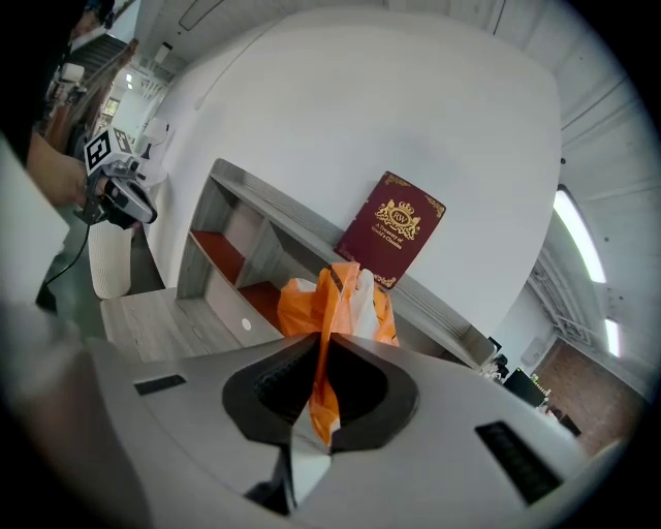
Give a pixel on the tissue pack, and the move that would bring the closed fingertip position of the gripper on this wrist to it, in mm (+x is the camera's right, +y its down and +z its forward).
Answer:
[337, 307], offset (14, -19, 2)

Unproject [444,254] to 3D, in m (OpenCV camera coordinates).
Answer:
(0.287, -0.013, 0.328)

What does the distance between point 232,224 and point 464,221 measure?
73.6cm

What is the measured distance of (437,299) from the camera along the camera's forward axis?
335 mm

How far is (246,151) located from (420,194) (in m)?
0.624

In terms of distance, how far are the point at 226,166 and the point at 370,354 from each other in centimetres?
61.6

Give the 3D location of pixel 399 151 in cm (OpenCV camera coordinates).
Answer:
(19.0, -28.8, 34.2)

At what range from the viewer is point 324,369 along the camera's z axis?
104 mm

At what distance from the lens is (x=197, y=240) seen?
0.425m

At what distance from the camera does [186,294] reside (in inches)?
21.75

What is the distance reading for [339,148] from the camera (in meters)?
0.390

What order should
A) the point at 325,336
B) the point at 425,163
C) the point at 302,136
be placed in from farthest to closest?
the point at 302,136, the point at 425,163, the point at 325,336

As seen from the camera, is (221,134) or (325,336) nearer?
(325,336)

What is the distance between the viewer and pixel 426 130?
312mm

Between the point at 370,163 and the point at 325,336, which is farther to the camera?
the point at 370,163

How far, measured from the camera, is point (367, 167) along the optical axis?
14.65 inches

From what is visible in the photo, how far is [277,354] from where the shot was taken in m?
0.070

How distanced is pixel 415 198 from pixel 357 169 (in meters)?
0.177
